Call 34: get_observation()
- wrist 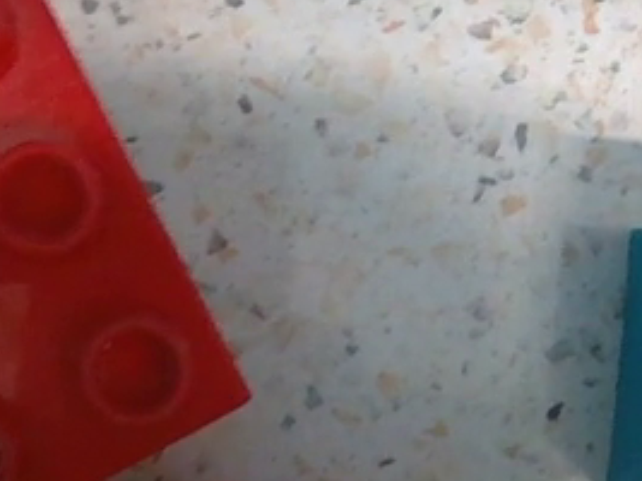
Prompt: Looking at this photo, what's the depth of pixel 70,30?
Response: about 9.8cm

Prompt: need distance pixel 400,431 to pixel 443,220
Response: about 2.4cm

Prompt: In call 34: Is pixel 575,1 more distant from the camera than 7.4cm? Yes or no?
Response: yes

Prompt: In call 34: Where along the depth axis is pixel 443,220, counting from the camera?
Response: about 10.5cm

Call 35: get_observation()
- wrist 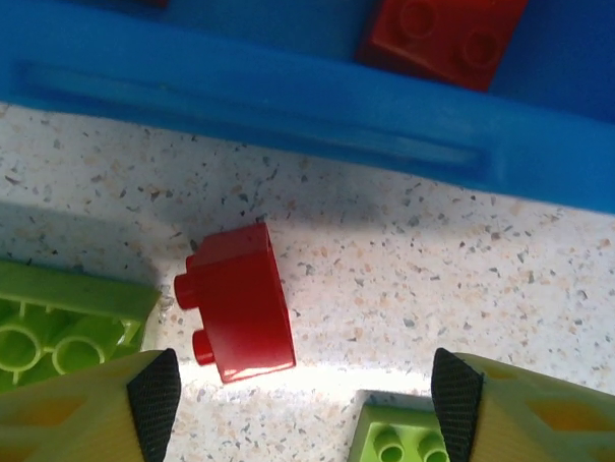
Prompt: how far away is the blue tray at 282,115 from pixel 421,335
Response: about 10.2cm

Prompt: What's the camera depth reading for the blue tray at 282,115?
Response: about 6.1cm

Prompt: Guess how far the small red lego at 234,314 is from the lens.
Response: about 9.5cm

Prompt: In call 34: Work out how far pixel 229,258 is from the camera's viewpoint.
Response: about 10.1cm

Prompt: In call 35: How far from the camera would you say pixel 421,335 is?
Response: about 13.7cm

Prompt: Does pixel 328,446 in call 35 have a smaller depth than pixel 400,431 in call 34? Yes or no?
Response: no

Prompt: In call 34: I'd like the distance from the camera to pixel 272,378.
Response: about 10.2cm

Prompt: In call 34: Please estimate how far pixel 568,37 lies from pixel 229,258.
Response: about 4.6cm

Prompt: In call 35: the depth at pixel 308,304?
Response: about 12.9cm

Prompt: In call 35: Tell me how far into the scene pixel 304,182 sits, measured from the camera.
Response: about 12.0cm

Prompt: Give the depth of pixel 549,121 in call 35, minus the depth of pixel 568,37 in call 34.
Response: -4.3cm

